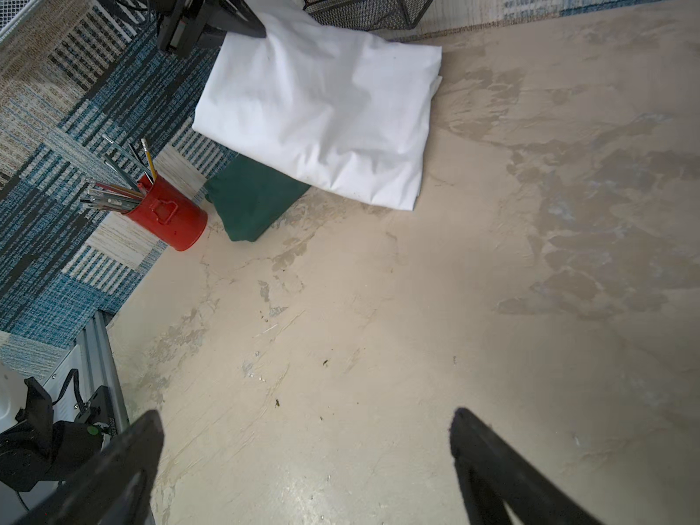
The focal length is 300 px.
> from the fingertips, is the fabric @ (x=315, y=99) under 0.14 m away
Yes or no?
No.
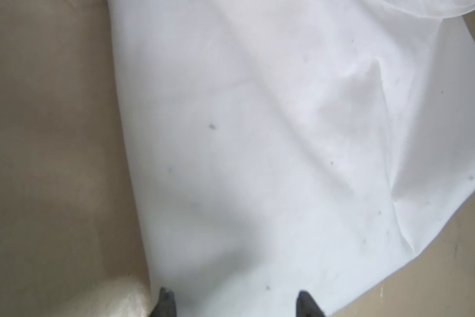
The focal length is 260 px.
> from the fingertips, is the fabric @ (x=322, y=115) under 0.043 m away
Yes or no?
No.
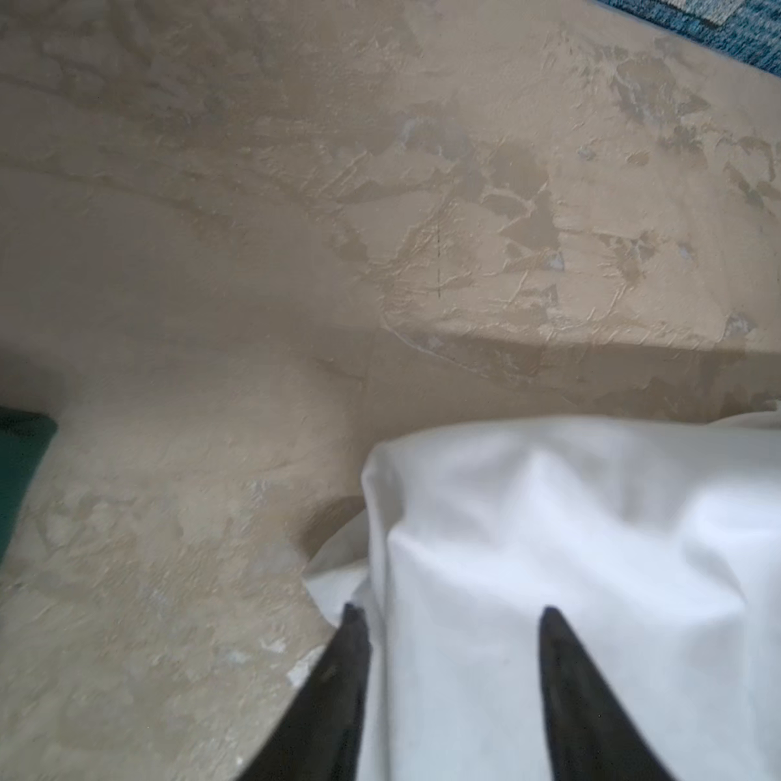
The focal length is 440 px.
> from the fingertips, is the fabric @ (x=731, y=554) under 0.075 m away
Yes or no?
No.
